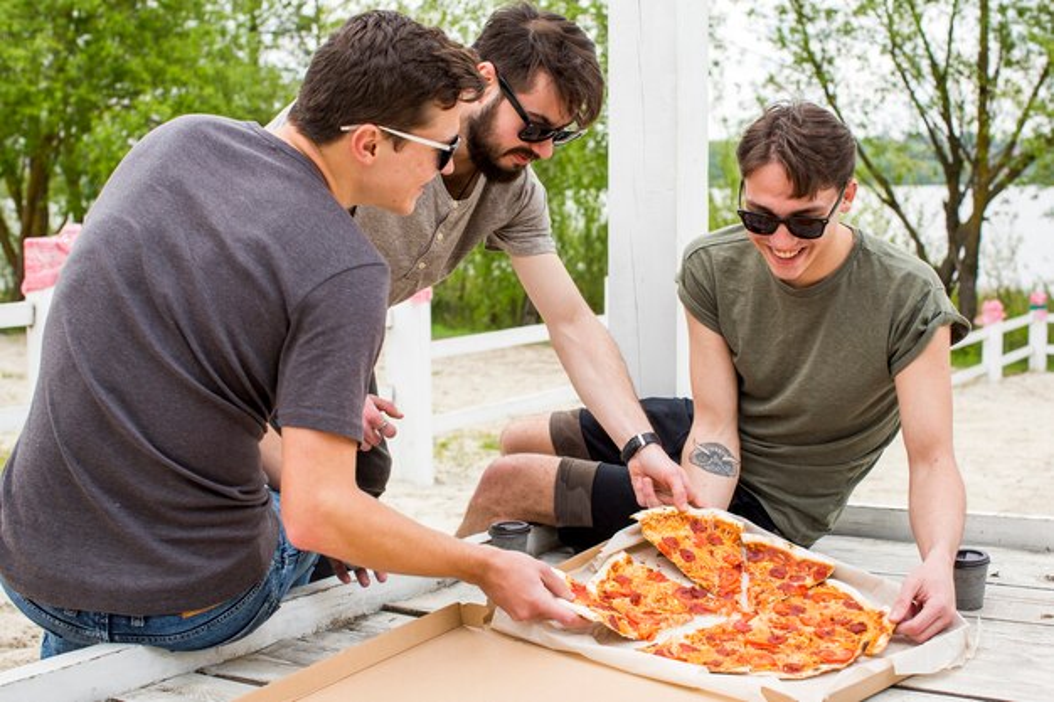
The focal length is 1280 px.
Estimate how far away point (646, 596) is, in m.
2.820
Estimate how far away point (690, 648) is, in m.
2.482
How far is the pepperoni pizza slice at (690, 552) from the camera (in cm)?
304.1
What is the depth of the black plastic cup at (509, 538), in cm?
318.0
